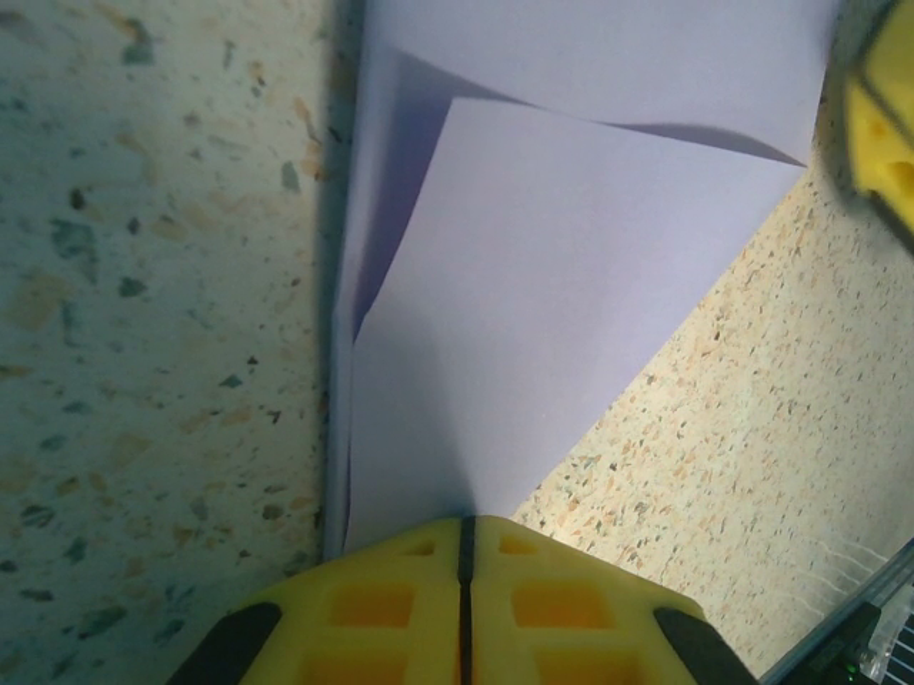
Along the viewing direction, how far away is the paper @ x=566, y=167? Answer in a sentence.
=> The camera sees the paper @ x=566, y=167 at a depth of 83 millimetres.
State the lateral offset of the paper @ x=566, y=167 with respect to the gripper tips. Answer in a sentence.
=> The lateral move that lines the hand up with the paper @ x=566, y=167 is 15 millimetres to the right.
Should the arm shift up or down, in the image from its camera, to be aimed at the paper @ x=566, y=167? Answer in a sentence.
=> In the gripper's camera frame, the direction toward the paper @ x=566, y=167 is up.
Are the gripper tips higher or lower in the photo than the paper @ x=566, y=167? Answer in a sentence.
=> In the photo, the gripper tips appear lower than the paper @ x=566, y=167.
